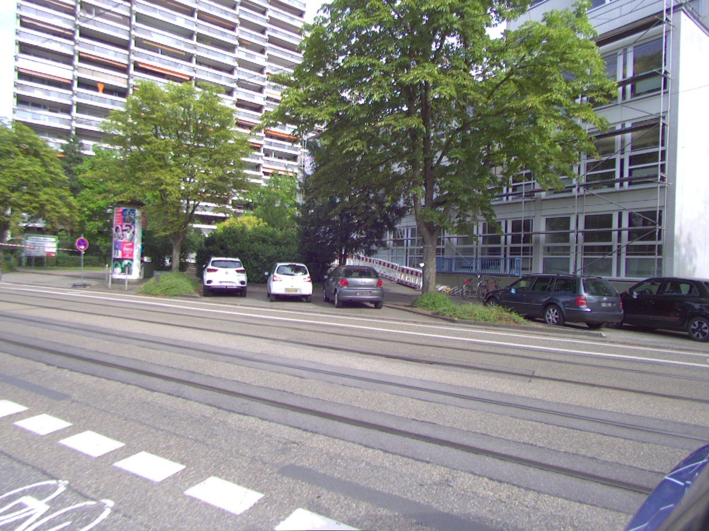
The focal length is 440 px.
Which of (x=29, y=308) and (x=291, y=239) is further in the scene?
(x=291, y=239)

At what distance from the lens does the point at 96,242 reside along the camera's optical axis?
132 feet

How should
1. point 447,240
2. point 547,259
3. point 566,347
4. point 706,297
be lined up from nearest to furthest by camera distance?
point 566,347, point 706,297, point 547,259, point 447,240

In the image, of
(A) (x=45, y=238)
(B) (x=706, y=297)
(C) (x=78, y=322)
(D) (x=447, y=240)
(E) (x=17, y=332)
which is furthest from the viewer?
(A) (x=45, y=238)

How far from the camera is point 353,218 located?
21.0 m

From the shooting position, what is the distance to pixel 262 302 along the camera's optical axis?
16.6m

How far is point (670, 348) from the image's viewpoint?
9.85 m

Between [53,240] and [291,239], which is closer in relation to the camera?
[291,239]

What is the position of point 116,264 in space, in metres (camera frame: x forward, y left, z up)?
(21.92, 12.29, 0.04)

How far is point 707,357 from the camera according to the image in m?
8.56

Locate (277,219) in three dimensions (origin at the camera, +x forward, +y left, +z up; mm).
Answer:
(46871, 8313, 4775)

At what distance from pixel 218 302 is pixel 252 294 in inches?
176

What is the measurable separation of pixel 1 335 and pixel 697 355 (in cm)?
1284

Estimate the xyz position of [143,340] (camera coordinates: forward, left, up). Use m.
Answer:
(7.53, 3.71, -1.28)

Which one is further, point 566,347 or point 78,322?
point 566,347

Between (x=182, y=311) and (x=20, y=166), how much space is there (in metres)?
24.9

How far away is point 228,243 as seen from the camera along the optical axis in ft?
85.3

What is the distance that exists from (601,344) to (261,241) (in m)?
21.5

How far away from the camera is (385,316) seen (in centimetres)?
1348

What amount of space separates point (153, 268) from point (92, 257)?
692 inches

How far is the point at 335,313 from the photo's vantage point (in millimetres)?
13778

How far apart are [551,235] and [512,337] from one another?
561 inches

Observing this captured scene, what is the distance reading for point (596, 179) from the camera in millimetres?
21935
